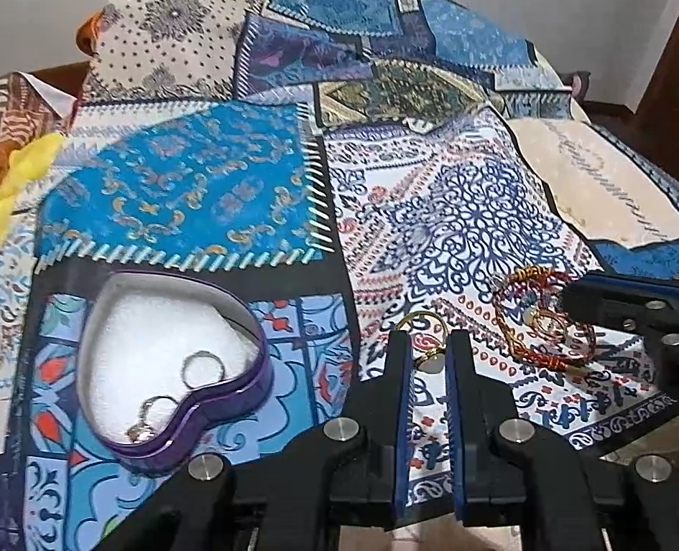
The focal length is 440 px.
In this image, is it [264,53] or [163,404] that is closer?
[163,404]

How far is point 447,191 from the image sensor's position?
0.280 m

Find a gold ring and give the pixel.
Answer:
(545,323)

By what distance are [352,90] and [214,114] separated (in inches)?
6.52

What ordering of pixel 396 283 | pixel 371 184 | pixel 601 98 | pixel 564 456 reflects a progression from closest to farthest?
pixel 564 456, pixel 396 283, pixel 371 184, pixel 601 98

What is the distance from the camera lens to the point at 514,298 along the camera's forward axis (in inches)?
8.79

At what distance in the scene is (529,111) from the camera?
593 mm

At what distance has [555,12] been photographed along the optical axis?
143.2cm

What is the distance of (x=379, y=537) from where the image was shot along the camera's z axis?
0.443 ft

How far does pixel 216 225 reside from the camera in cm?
29.8

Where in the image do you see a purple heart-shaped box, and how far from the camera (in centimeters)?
(172, 366), 20.2 centimeters

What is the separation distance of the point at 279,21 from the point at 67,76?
50.6cm

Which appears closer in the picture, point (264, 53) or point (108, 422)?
point (108, 422)

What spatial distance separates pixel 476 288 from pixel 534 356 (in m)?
0.048

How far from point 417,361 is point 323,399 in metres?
0.054

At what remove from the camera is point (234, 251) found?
288 millimetres

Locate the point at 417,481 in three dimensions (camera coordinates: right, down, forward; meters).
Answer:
(0.025, 0.076, 0.148)

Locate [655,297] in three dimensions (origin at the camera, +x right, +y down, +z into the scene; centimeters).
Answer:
(11.9, 1.1, 13.7)

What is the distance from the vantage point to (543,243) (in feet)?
0.840
